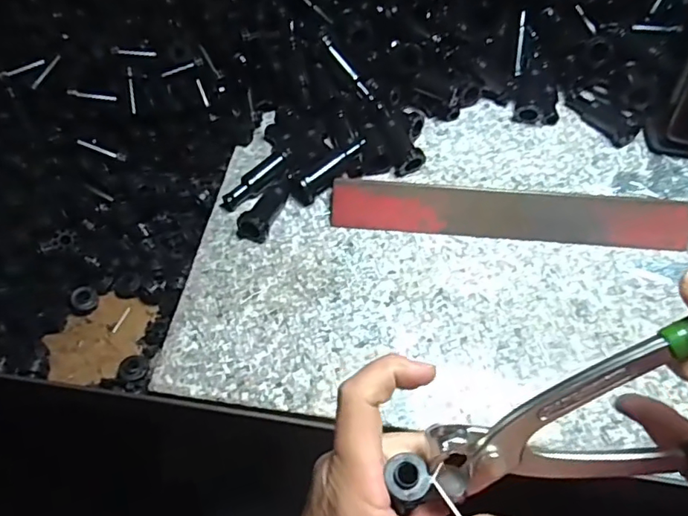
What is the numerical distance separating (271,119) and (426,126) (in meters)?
0.138

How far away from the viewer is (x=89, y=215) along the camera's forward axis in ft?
1.350

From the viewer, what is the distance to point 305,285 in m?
0.388

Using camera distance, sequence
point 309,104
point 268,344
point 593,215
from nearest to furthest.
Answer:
point 268,344
point 593,215
point 309,104

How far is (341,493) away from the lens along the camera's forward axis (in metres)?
0.212

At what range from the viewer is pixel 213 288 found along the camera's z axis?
0.387 m

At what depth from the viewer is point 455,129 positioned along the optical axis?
485 mm

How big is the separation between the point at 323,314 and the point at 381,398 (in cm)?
15.4

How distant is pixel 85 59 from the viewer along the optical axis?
0.447m

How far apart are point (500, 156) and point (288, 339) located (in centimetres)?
24.5

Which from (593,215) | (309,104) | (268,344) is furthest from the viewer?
(309,104)

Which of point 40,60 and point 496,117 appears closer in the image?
point 40,60

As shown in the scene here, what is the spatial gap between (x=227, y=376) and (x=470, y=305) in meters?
0.172

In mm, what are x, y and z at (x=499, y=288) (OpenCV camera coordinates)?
(110, 21, 388)

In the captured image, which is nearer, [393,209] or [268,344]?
[268,344]

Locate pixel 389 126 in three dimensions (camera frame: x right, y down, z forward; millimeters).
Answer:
(37, -109, 454)

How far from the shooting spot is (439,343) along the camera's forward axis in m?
0.363

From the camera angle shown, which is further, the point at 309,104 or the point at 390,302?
the point at 309,104

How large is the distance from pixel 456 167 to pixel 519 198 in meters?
0.069

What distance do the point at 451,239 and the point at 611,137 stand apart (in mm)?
184

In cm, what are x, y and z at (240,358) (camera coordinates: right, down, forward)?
(-6.8, 6.6, 35.6)

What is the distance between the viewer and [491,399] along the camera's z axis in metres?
0.340

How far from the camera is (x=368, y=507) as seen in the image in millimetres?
208
